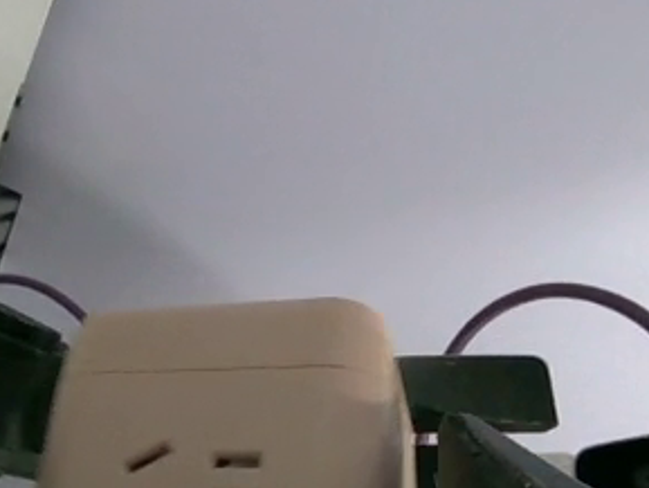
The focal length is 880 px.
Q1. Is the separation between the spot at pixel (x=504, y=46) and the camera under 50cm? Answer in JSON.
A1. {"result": false}

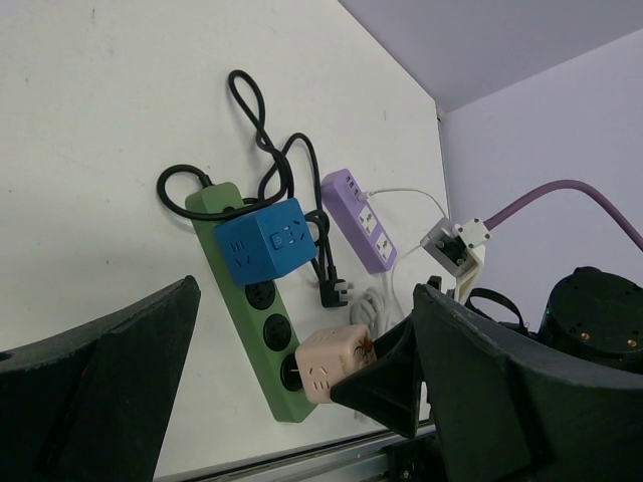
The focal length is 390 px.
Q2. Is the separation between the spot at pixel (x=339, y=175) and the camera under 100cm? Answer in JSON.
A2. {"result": true}

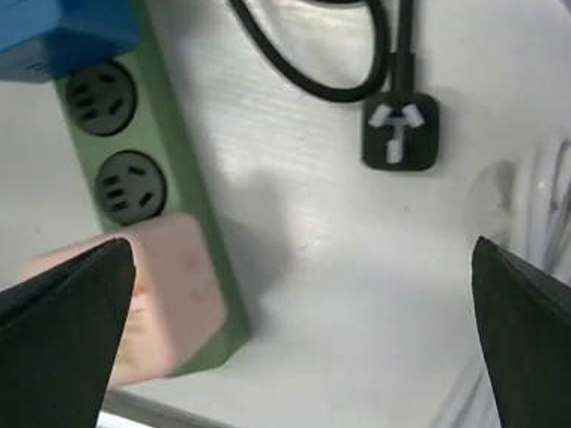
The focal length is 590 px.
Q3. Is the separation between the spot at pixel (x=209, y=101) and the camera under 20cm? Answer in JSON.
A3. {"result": false}

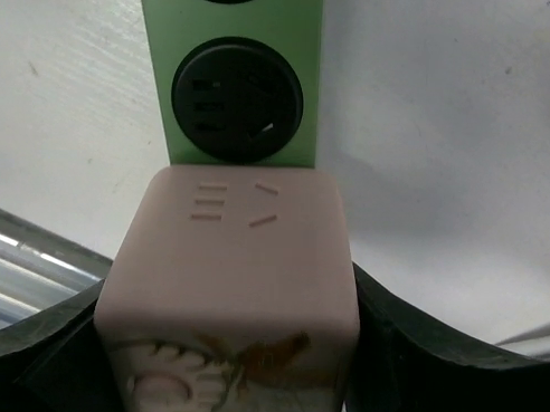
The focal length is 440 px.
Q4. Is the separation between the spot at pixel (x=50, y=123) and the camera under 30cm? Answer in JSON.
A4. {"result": true}

